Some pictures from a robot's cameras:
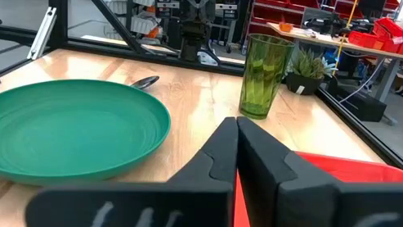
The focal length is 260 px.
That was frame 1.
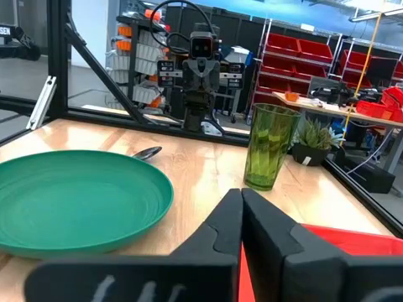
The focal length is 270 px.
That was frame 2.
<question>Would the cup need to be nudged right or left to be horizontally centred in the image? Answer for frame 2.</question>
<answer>Left</answer>
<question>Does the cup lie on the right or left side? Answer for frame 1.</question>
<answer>Right</answer>
